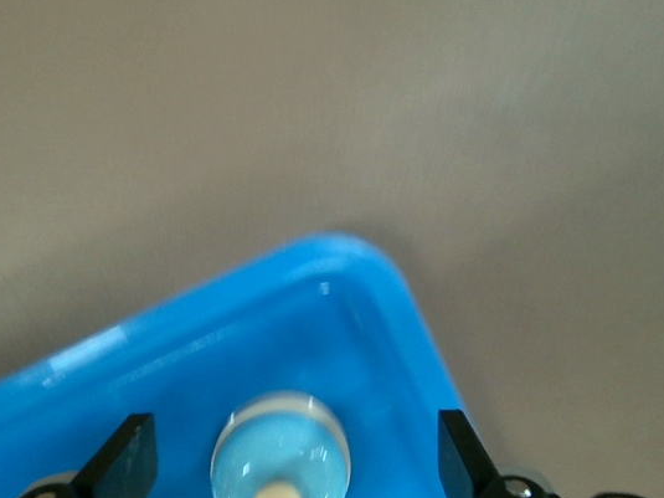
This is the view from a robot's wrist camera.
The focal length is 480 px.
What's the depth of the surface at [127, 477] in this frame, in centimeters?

12.7

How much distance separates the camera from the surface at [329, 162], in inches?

9.0

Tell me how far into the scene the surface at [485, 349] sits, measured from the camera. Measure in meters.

0.235

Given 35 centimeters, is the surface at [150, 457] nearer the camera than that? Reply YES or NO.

YES

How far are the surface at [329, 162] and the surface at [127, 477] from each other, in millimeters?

155

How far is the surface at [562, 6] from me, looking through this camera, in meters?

0.234

